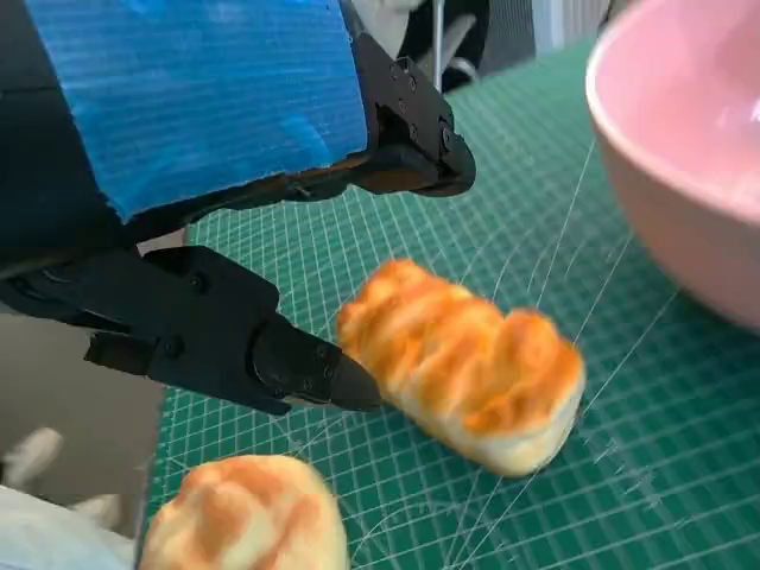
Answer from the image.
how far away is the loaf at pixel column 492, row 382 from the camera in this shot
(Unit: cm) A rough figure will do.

Around 17 centimeters.

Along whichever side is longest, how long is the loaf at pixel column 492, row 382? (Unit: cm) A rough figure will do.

Around 10 centimeters.

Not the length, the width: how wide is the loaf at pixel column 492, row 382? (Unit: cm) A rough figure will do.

Around 6 centimeters.

